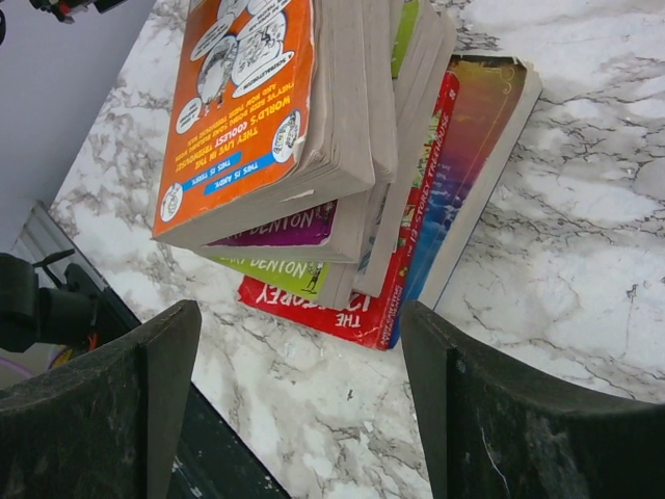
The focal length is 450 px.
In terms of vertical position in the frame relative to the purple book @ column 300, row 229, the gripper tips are further down.
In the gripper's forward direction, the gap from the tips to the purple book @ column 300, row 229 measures 8.2 centimetres.
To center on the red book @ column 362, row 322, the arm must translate right.
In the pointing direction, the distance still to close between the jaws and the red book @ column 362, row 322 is 7.2 centimetres.
